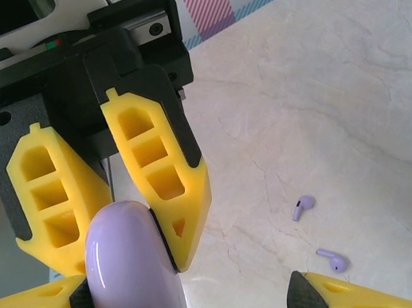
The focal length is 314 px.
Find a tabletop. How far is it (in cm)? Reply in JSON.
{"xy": [351, 92], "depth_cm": 43.1}
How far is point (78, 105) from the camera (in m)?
0.128
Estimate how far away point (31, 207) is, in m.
0.102
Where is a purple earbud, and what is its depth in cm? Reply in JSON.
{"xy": [303, 207], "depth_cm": 37.2}
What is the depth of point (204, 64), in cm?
61.1
